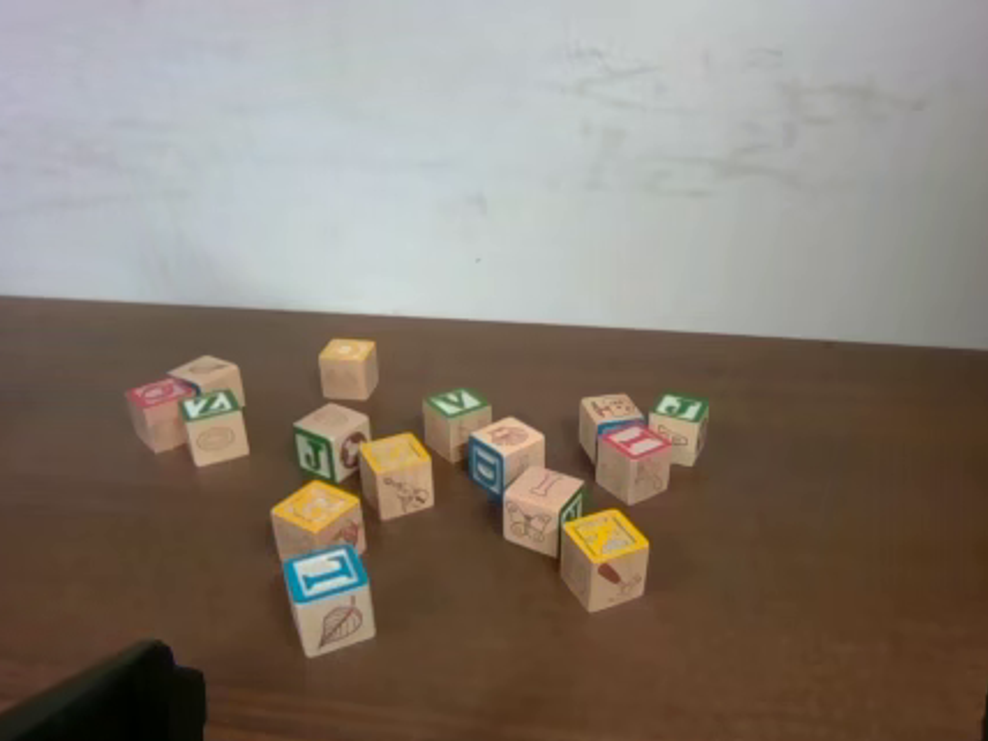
if the hand moves 0.1 meters straight ahead, does it still fall short of the green-faced cube seen at (682, 414)
Yes or no? yes
